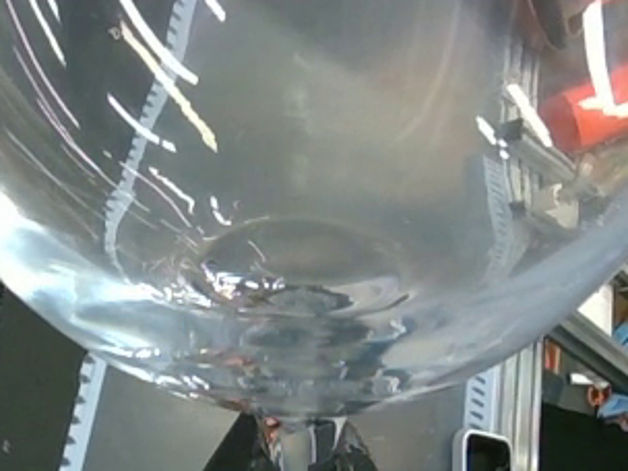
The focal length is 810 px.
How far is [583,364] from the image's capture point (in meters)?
0.838

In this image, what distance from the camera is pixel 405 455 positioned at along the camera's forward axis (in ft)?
1.955

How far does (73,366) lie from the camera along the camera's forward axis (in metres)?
0.408

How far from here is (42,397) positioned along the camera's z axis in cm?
39.1

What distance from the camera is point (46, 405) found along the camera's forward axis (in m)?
0.391

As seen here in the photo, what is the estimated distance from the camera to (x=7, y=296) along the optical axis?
39.0cm
